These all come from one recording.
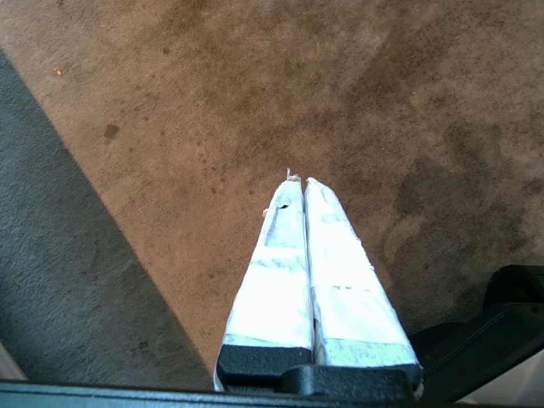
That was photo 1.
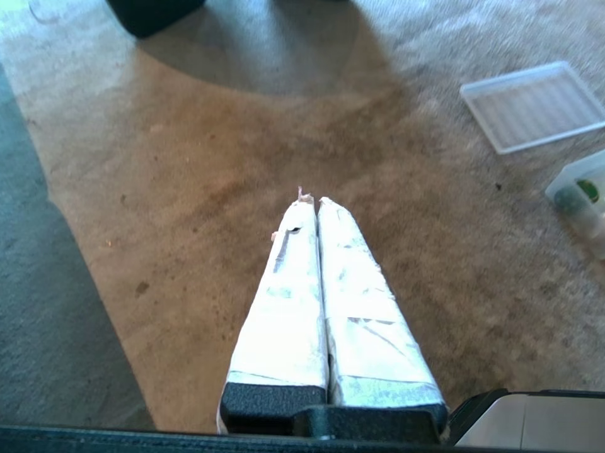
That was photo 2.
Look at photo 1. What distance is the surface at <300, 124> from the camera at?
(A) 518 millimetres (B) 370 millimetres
A
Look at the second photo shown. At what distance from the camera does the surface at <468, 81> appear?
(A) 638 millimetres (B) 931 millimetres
B
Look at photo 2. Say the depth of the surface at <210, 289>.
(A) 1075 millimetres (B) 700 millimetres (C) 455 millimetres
B
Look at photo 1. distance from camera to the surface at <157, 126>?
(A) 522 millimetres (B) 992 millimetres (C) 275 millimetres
A
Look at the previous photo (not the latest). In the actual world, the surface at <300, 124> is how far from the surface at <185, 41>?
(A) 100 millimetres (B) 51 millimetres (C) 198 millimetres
C
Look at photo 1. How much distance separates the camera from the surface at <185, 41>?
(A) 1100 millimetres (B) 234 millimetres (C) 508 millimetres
C
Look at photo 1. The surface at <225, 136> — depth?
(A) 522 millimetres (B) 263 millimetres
A
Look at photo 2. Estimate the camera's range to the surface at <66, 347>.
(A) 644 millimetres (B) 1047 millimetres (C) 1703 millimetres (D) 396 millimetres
A
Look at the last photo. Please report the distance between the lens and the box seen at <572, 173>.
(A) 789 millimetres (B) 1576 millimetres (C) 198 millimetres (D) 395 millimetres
A
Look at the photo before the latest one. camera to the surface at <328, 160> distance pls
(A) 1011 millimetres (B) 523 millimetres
B
